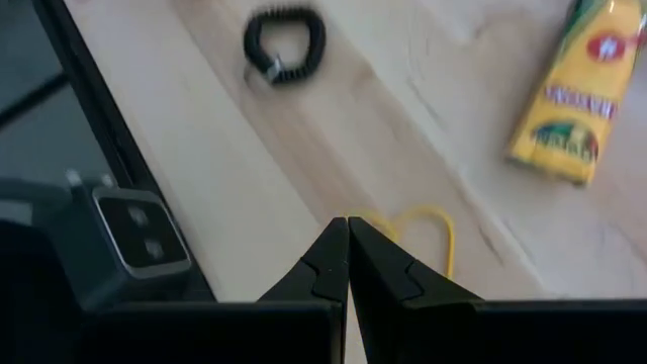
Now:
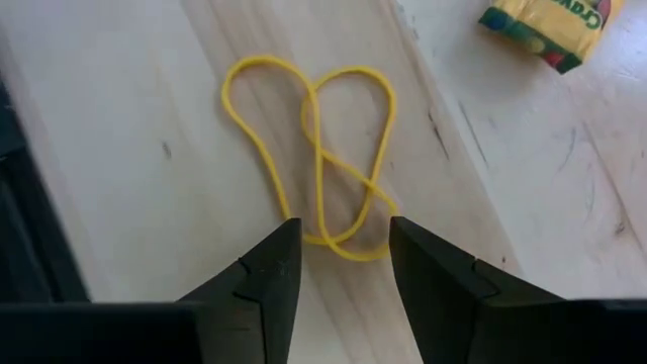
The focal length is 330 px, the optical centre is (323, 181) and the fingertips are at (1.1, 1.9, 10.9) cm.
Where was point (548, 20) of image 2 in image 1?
[554, 160]
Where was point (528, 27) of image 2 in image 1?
[541, 164]
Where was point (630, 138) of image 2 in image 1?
out of view
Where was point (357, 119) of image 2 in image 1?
[428, 246]
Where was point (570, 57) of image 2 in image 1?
[578, 181]
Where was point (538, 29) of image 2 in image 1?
[548, 166]
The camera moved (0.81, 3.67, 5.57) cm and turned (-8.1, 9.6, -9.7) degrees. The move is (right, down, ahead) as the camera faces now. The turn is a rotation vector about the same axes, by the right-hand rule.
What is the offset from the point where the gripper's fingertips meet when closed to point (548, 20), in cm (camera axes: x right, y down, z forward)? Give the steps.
Same point in image 1: (554, 160)
Lens distortion: small
Corrected for the turn = (554, 160) rotated by (8.1, -9.6, 9.7) degrees = (486, 149)
Disparity in y = 149 - 20 = 129 px
Pixels from centre = 149 - 181 = -32 px
Depth = (focal length * move down - pixels from centre * move ahead) / disparity = (330 * 3.67 - (-32) * 5.57) / 129 = (1211.1 - (-178.24)) / 129 = 1389.34 / 129 = 10.8 cm
Right of the camera ~ 7.5 cm
Down from the camera ~ -5.4 cm
Offset = (right, down, depth) - fingertips = (7.5, -5.4, 10.8) - (1.1, 1.9, 10.9) = (6.4, -7.3, -0.1) cm
Between the fingers? no
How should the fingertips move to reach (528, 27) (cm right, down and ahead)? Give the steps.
Same point in image 1: (541, 164)
Lens distortion: small
Corrected for the turn = (541, 164) rotated by (8.1, -9.6, 9.7) degrees = (474, 150)
Disparity in y = 150 - 27 = 123 px
Pixels from centre = 150 - 181 = -31 px
Depth = (focal length * move down - pixels from centre * move ahead) / disparity = (330 * 3.67 - (-31) * 5.57) / 123 = (1211.1 - (-172.67)) / 123 = 1383.77 / 123 = 11.3 cm
Right of the camera ~ 7.2 cm
Down from the camera ~ -5.3 cm
Offset = (right, down, depth) - fingertips = (7.2, -5.3, 11.3) - (1.1, 1.9, 10.9) = (6.1, -7.2, 0.4) cm
Between the fingers? no
